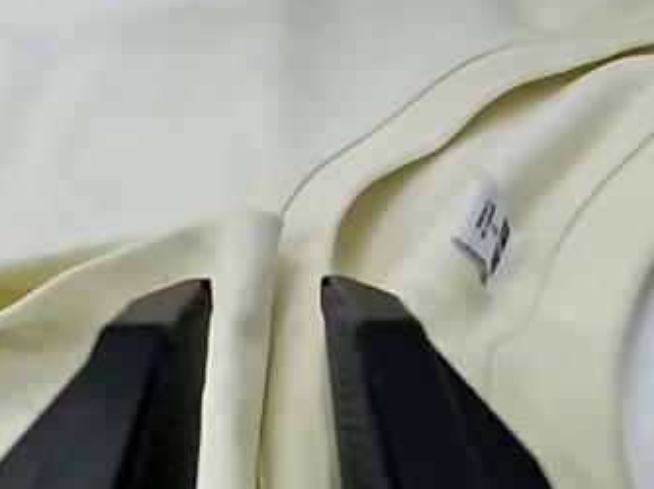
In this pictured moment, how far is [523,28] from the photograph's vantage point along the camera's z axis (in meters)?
0.200

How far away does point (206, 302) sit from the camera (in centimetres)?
8.9

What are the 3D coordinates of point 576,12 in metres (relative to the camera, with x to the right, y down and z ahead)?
(0.080, -0.074, 0.200)

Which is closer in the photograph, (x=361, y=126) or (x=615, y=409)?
(x=615, y=409)

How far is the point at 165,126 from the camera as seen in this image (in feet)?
0.696

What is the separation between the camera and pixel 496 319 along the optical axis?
133mm

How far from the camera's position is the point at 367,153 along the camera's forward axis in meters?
0.175

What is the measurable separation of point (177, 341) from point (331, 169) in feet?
0.353

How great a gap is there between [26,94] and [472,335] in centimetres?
21.3

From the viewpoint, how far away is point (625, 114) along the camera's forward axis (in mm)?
164

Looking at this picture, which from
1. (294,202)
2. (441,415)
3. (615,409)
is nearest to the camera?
(441,415)

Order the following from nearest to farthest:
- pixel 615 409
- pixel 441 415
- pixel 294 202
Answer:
pixel 441 415 → pixel 615 409 → pixel 294 202

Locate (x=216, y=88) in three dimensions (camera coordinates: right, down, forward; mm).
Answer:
(-40, -56, 218)

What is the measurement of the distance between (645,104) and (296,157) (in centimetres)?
9.6

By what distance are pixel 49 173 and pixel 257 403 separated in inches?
5.54

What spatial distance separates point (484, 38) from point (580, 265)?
9.4 cm

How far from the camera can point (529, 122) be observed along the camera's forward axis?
167 mm

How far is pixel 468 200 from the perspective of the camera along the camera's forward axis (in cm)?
14.8

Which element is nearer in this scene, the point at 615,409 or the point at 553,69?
the point at 615,409

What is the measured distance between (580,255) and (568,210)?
0.014 metres

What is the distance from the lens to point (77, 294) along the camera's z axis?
14.8 cm

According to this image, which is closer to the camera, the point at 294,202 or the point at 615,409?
the point at 615,409

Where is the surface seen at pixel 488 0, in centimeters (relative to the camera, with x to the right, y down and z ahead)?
(5.6, -8.4, 21.4)
